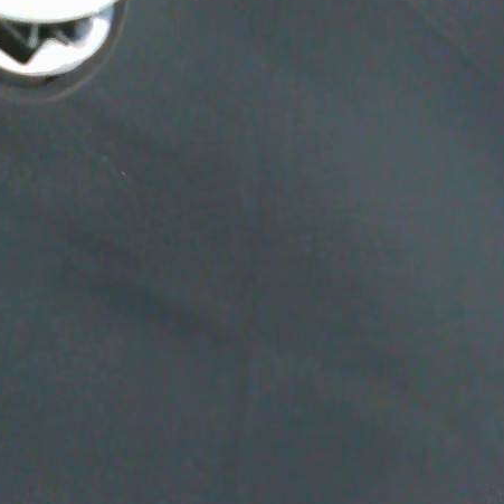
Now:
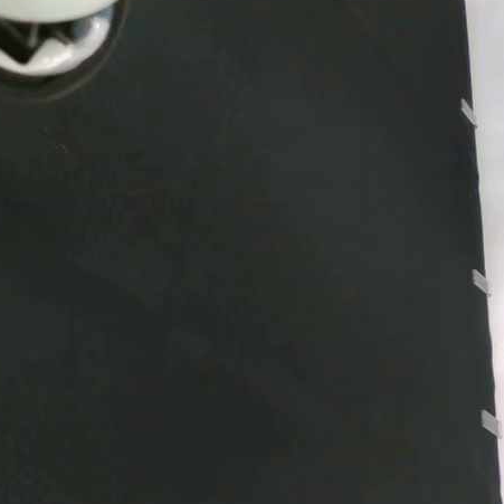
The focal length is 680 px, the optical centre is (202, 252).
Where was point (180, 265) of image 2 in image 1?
[254, 281]
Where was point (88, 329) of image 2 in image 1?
[164, 353]
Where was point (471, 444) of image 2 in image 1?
out of view
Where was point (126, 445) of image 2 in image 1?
[215, 471]
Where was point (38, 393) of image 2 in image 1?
[118, 423]
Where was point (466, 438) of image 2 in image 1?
out of view
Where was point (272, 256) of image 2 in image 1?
[352, 264]
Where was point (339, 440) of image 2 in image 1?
[450, 455]
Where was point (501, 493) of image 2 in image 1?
out of view
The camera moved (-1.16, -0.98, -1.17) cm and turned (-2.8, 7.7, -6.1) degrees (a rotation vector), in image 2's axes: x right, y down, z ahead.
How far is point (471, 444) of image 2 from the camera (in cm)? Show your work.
Same point in image 1: out of view, so can't triangulate
Depth ≈ 68.8 cm
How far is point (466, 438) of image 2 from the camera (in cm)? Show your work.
Same point in image 1: out of view, so can't triangulate
Depth ≈ 68.1 cm
